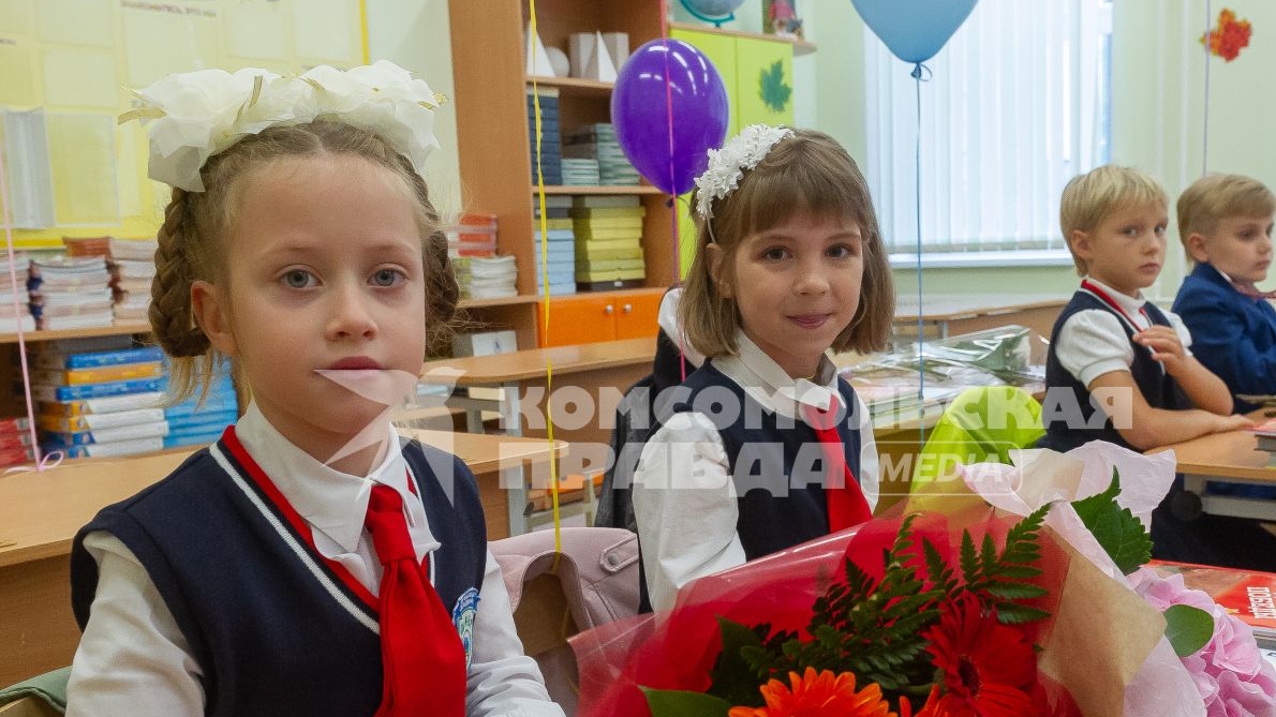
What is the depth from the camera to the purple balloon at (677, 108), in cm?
306.8
